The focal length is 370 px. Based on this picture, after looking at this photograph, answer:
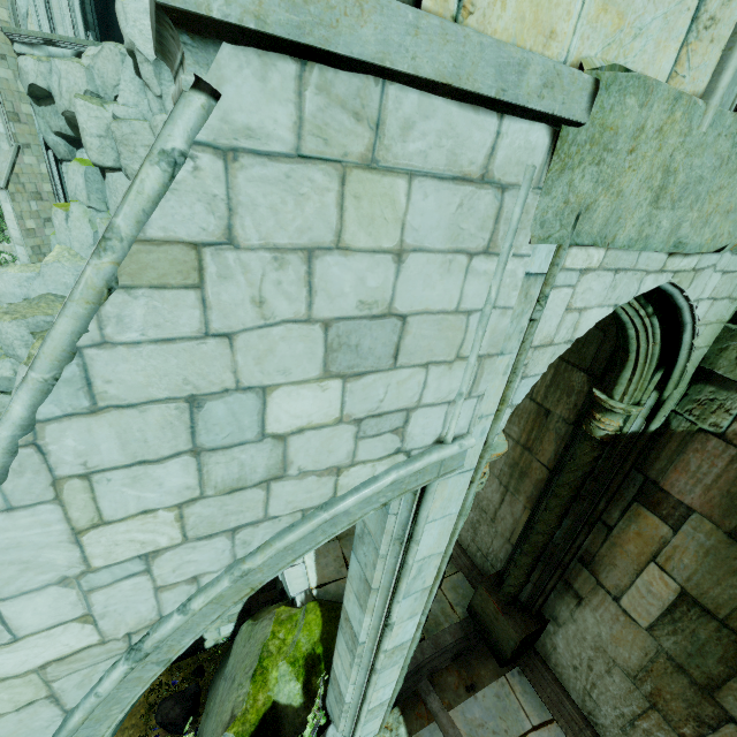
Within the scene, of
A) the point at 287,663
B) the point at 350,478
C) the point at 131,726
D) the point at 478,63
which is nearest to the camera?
the point at 478,63

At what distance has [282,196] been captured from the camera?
129 cm

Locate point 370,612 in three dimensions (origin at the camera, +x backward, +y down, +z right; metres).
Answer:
(-3.69, 2.44, 0.02)

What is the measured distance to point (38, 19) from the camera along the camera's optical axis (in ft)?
63.3

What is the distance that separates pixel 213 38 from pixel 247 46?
0.09m

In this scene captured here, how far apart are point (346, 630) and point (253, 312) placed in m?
4.39

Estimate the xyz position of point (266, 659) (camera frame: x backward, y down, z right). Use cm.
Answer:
(-614, 484, -170)

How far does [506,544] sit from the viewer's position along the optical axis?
6.86 m

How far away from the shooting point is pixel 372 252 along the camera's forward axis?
1.55 meters

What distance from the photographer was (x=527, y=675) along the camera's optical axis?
6.30m

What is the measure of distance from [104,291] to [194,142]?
0.55m

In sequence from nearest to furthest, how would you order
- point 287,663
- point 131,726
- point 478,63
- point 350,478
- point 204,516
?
point 478,63, point 204,516, point 350,478, point 287,663, point 131,726

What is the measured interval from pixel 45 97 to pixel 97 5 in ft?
50.6

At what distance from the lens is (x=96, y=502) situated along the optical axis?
5.09ft

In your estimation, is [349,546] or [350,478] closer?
[350,478]

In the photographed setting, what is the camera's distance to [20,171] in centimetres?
1736

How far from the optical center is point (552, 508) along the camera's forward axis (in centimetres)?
520

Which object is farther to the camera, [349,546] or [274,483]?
[349,546]

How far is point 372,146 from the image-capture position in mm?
1342

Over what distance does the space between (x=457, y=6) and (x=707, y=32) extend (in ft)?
4.87

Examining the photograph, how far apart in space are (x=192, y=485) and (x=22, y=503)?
60 centimetres

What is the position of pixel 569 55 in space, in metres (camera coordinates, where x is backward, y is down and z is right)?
(-1.53, -1.29, 0.83)

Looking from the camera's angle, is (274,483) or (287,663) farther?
(287,663)
